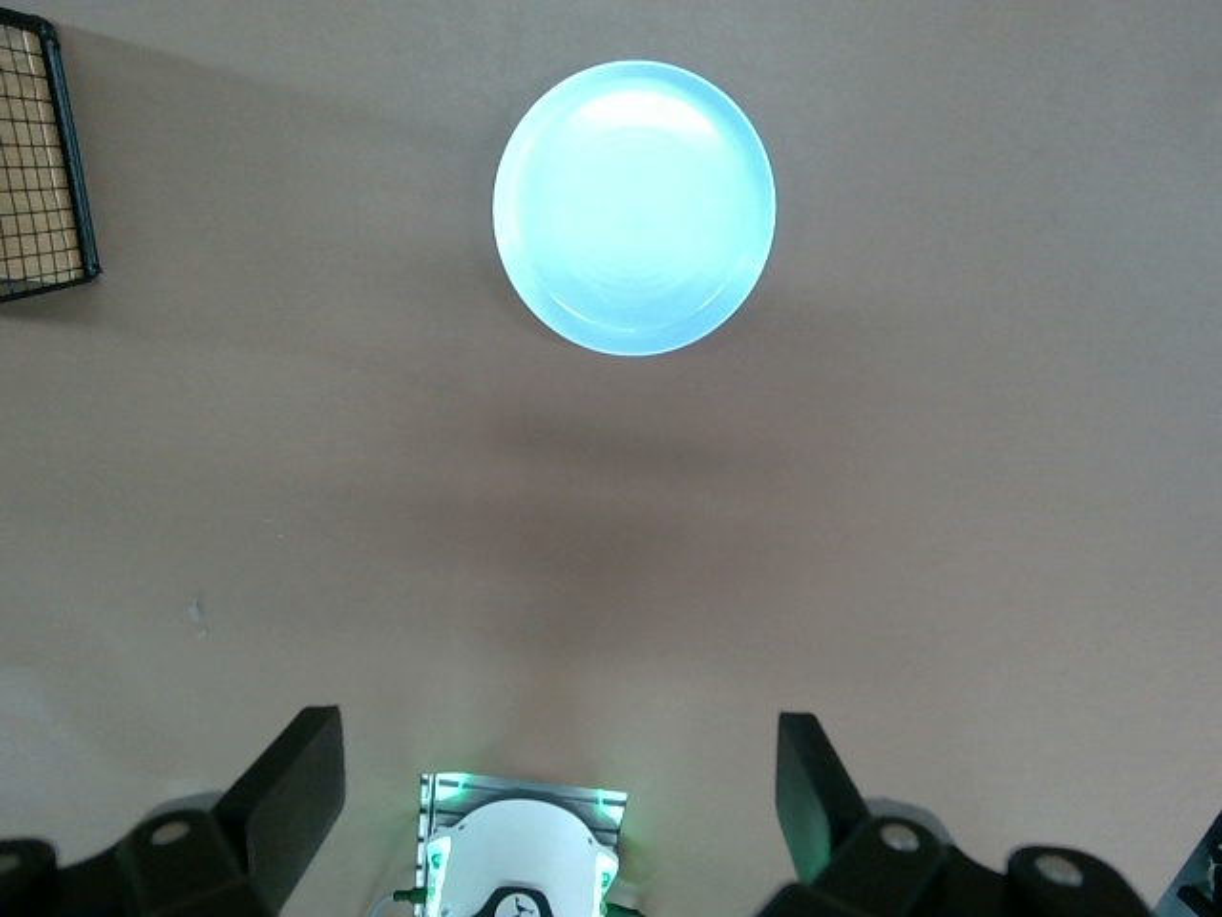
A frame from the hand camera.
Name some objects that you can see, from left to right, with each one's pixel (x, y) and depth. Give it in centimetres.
1. black wire basket: [46, 232], 47.7 cm
2. light blue plate: [634, 201], 49.5 cm

